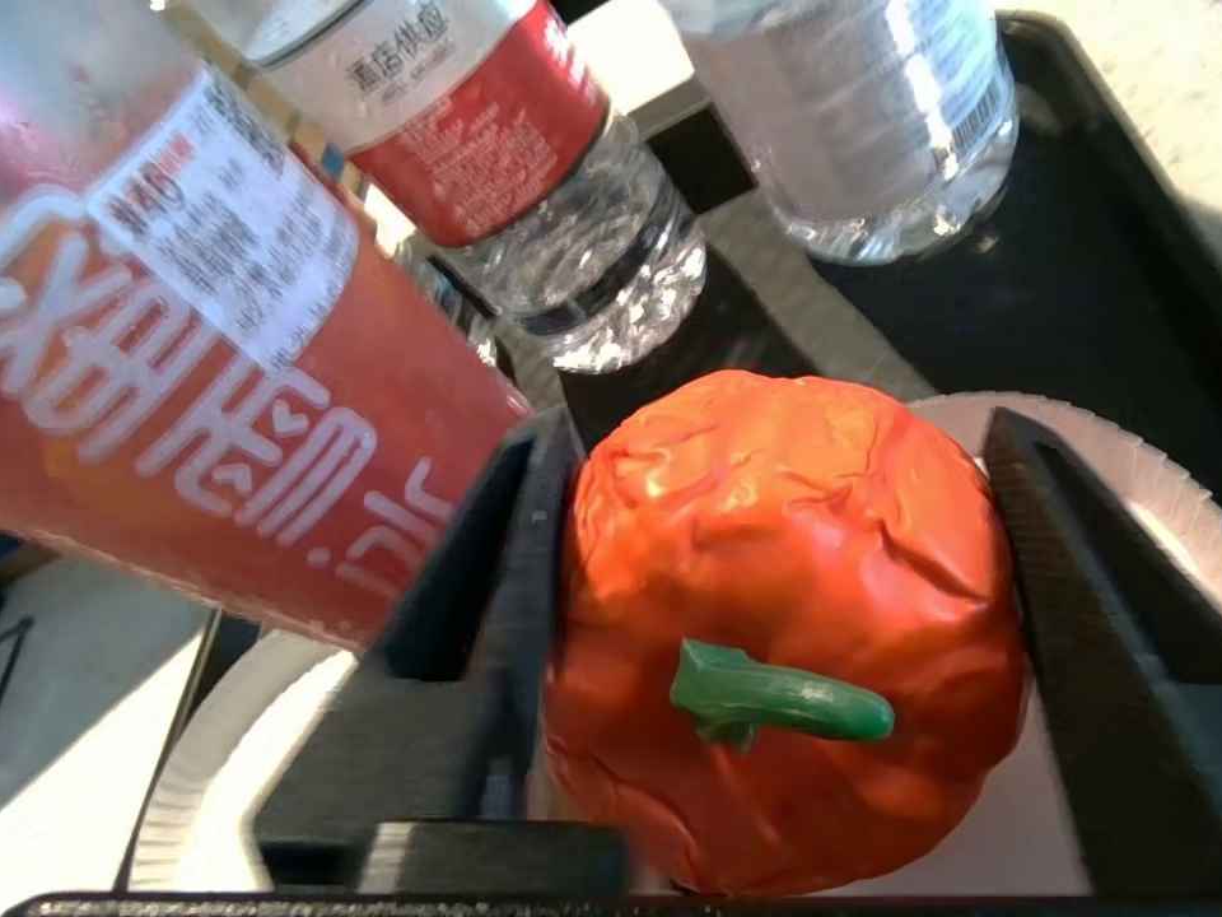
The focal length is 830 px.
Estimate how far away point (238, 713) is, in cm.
26.8
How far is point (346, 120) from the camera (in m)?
0.186
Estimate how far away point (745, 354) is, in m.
0.237
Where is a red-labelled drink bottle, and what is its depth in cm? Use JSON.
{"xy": [150, 382], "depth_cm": 10.5}
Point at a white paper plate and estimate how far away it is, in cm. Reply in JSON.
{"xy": [1170, 511], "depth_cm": 15.0}
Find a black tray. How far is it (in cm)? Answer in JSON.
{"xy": [1170, 256], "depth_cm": 17.4}
